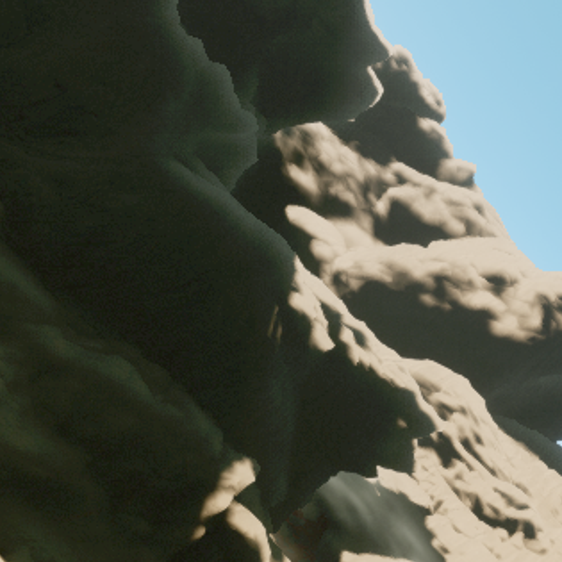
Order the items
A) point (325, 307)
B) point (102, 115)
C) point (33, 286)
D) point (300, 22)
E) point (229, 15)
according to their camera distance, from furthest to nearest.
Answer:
point (300, 22) → point (229, 15) → point (325, 307) → point (102, 115) → point (33, 286)

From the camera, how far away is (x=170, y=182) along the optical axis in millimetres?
30239

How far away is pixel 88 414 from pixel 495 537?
4495cm

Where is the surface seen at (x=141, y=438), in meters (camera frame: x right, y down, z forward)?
(-5.76, 6.57, 22.90)

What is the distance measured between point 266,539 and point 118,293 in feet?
45.0

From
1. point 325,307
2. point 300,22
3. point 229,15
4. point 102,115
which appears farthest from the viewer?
point 300,22

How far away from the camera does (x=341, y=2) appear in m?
52.6

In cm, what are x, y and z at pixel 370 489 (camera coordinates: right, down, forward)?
(821, 1938, 5022)

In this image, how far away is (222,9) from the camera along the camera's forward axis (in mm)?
47114

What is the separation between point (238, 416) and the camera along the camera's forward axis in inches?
1169

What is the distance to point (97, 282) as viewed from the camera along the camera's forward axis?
27.4m

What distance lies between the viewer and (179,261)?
1169 inches

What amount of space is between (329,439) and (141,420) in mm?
17406

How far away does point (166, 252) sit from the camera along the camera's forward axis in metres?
29.1

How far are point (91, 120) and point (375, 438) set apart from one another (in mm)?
25513

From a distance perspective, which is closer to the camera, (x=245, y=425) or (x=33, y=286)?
(x=33, y=286)

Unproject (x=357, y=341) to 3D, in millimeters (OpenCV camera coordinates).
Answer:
(5076, 4222, 37572)

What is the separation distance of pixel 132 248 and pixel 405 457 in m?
25.1

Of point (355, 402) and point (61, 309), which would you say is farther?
point (355, 402)

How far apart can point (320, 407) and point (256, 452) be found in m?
7.89

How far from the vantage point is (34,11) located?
1010 inches

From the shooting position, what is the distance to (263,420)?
102ft
